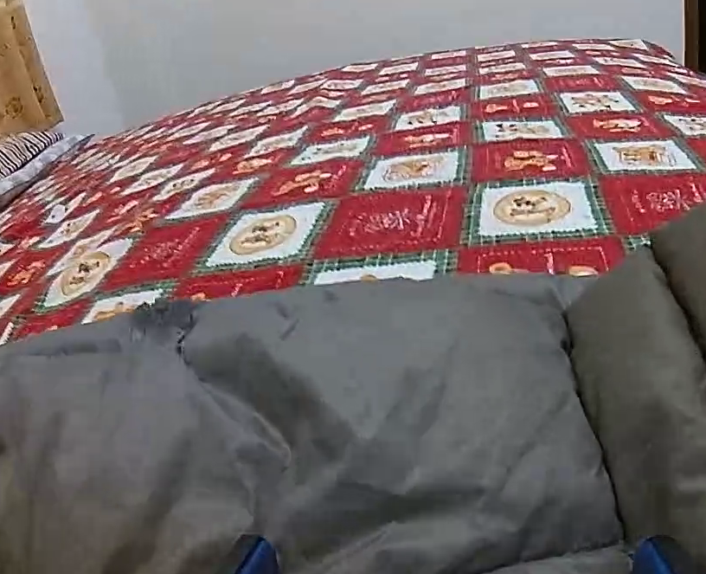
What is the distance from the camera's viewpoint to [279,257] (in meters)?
0.362

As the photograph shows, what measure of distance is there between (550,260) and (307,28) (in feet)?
6.686

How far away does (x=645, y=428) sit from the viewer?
11.3 cm

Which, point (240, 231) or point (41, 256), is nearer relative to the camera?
point (240, 231)

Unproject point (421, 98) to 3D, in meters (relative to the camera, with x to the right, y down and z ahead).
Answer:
(0.084, -0.263, 0.701)

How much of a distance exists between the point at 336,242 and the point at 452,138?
0.700ft

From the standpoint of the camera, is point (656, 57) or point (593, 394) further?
point (656, 57)

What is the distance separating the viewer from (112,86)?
7.337ft

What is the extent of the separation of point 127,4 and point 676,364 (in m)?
2.584

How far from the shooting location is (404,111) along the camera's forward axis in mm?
653

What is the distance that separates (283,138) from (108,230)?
0.787 feet

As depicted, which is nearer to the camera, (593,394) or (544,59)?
(593,394)

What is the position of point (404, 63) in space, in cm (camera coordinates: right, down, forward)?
(8.9, -48.0, 106.4)

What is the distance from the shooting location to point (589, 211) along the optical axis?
320mm

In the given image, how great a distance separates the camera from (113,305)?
378 millimetres

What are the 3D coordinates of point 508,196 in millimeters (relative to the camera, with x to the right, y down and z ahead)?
(106, -66, 360)

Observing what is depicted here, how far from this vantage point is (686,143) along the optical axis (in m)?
0.396

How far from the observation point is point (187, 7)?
2.007m

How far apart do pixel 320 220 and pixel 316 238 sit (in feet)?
0.091

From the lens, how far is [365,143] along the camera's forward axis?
55.4 centimetres

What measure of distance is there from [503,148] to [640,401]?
36.9cm

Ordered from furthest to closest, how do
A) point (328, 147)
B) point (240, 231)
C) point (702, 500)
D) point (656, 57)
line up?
point (656, 57)
point (328, 147)
point (240, 231)
point (702, 500)

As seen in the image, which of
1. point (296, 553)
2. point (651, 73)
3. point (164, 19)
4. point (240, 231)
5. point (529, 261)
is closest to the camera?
point (296, 553)
